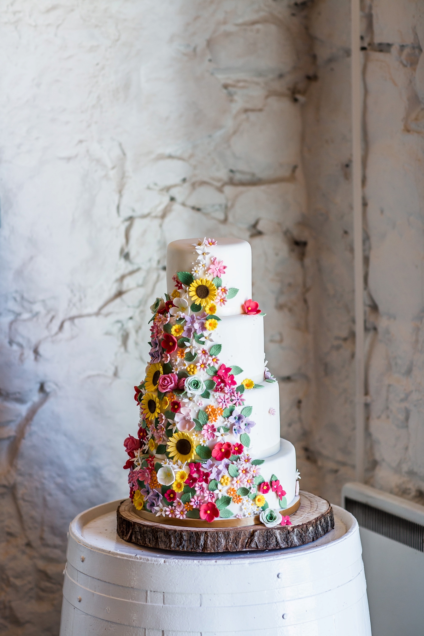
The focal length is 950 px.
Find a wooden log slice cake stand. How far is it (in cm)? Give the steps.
Position in the image: (229, 535)
Opposite edges: (118, 533), (334, 525)
Size in the image = √((334 − 118)² + (533 − 525)²) = 216 px
Actual size ≈ 38.2 cm
Distance = focal length × actual size ÷ size in the image = 950 × 38.2 ÷ 216 = 168.0 cm
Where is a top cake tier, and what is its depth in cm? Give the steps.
Position in the image: (222, 252)
Opposite edges: (168, 248), (251, 281)
Size in the image = √((251 − 168)² + (281 − 248)²) = 89 px
Actual size ≈ 16.8 cm
Distance = focal length × actual size ÷ size in the image = 950 × 16.8 ÷ 89 = 179.3 cm
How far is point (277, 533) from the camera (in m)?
1.675
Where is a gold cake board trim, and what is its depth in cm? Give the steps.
Position in the image: (213, 523)
Opposite edges: (138, 516), (298, 508)
Size in the image = √((298 − 138)² + (516 − 508)²) = 160 px
Actual size ≈ 28.7 cm
Distance = focal length × actual size ÷ size in the image = 950 × 28.7 ÷ 160 = 170.4 cm
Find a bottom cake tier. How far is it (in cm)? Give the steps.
Position in the image: (222, 491)
Opposite edges: (133, 502), (297, 482)
Size in the image = √((297 − 133)² + (502 − 482)²) = 165 px
Actual size ≈ 29.6 cm
Distance = focal length × actual size ÷ size in the image = 950 × 29.6 ÷ 165 = 170.4 cm
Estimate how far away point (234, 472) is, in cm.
169.7
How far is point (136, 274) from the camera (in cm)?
232.3
